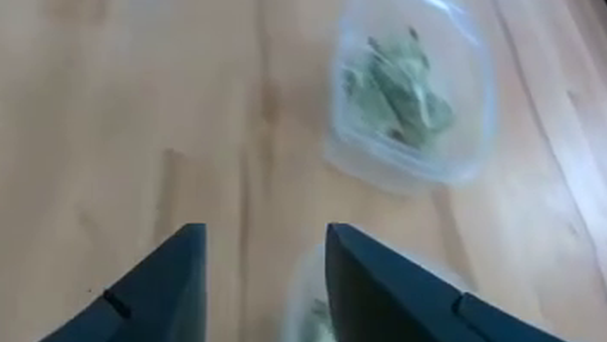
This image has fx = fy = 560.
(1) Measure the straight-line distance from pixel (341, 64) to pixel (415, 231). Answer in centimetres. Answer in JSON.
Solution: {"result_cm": 10.8}
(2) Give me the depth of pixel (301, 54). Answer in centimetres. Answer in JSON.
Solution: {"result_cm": 36.9}
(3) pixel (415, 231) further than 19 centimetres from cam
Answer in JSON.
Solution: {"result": true}
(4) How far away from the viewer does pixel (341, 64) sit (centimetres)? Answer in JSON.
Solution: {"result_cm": 34.6}
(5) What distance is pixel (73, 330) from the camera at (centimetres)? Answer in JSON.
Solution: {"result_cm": 6.3}
